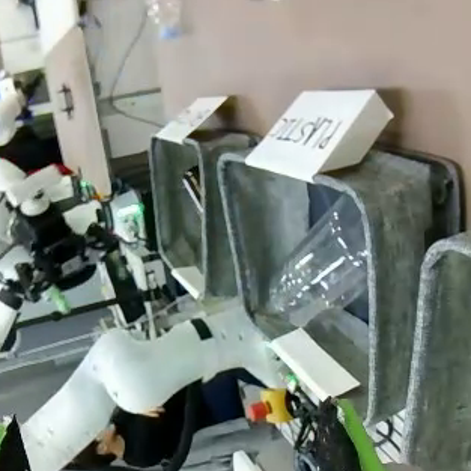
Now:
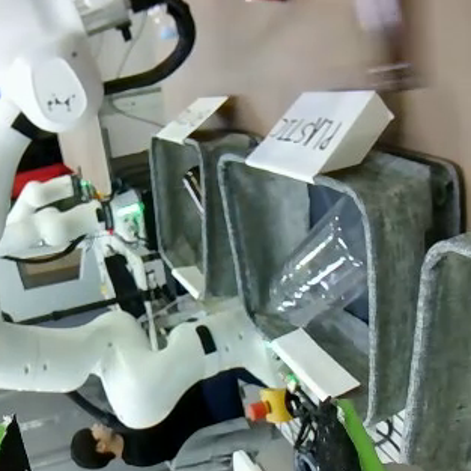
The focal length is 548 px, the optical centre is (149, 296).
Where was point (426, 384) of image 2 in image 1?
[426, 383]
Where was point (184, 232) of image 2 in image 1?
[183, 232]
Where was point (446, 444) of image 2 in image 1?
[446, 444]
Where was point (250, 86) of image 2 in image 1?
[251, 85]
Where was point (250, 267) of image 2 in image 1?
[250, 266]
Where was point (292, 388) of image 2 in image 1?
[292, 389]
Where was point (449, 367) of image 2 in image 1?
[449, 367]
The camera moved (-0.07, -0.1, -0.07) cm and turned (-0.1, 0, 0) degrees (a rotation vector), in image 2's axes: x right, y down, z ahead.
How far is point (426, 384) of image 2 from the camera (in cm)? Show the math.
In image 1: (426, 383)
Lens distortion: too large to triangulate
Estimated depth: about 35.7 cm
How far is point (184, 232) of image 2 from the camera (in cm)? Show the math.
In image 1: (183, 232)
Lens distortion: small
With the camera's turn undone = (183, 232) rotated by (0.1, 0, 0) degrees = (183, 231)
Disparity in x = 183 - 184 = -1 px, too small to triangulate
Estimated depth: about 97.9 cm
